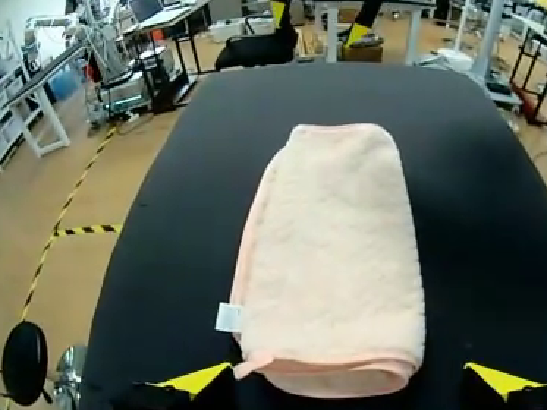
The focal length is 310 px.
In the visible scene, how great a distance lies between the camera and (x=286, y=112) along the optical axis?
56.3 centimetres

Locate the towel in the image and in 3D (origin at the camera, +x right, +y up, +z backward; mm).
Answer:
(332,256), at (59, -53, -307)

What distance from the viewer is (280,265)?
0.313 meters

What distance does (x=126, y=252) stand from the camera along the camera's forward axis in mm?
401

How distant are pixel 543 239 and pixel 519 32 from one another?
16.680 ft

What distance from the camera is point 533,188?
0.369m

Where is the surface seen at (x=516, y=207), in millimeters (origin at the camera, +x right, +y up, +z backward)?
(346, 9, -349)

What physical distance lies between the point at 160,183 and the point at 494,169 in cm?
53.8

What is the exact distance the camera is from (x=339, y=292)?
0.276m

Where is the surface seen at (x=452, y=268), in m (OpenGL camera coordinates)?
(0.202, -0.070, -0.306)

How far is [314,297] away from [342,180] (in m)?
0.157

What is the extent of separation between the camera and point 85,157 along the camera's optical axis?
6.256ft

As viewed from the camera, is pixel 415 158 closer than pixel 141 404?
No

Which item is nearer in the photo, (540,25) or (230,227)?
(230,227)

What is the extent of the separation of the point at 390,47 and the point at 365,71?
229.3 cm

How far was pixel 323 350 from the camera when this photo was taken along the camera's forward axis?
234 millimetres

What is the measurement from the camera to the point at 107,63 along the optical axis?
1.955 metres

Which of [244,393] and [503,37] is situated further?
[503,37]
